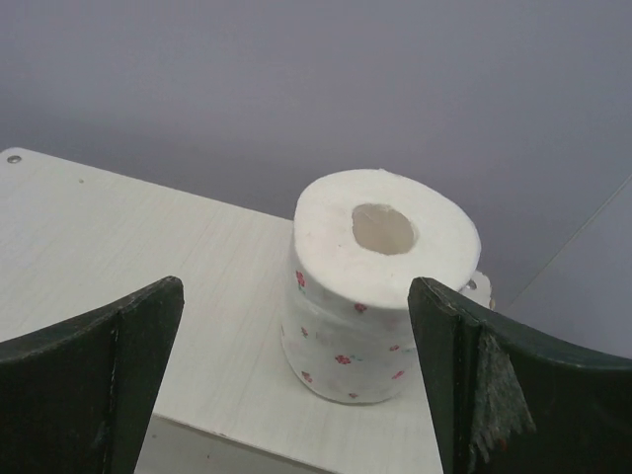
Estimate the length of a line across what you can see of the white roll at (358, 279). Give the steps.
Real size ~ 15.2 cm
Endpoints: (298, 377), (419, 183)
Apparent size = sqrt((419 - 298)**2 + (377 - 183)**2) = 229 px
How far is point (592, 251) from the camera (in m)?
0.348
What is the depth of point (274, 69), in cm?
34.2
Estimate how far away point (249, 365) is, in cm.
27.4
